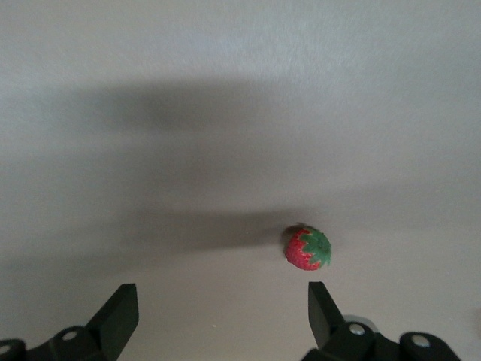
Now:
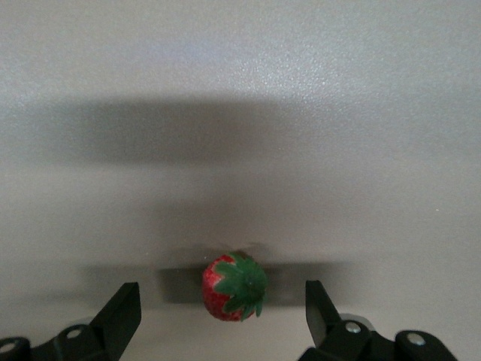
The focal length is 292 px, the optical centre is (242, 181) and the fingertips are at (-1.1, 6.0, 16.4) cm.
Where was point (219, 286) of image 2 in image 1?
[305, 249]
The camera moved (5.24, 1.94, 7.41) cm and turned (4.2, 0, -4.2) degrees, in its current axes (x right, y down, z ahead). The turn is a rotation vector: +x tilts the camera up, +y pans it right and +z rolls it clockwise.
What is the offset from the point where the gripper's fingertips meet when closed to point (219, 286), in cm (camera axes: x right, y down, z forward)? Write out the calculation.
In image 1: (305, 249)
Lens distortion: small
Corrected for the turn = (305, 249) rotated by (-4.2, 0, 4.2) degrees = (300, 277)
Shift in x = 300 − 219 = 81 px
Pixels from centre = 300 − 242 = 58 px
Depth = (focal length × move right − pixels from centre × move ahead) ÷ shift = (292 × 5.24 − 58 × 7.41) ÷ 81 = (1530.08 − 429.78) ÷ 81 = 1100.3 ÷ 81 = 13.6 cm
Right of the camera = (x − centre x) × depth ÷ focal length = (219 − 242) × 13.6 ÷ 292 = -1.1 cm
Down from the camera = (y − centre y) × depth ÷ focal length = (286 − 181) × 13.6 ÷ 292 = 4.9 cm
Offset = (right, down, depth) − fingertips = (-1.1, 4.9, 13.6) − (-1.1, 6.0, 16.4) = (0.0, -1.1, -2.8) cm
Would closing now pinch that exact spot? maybe
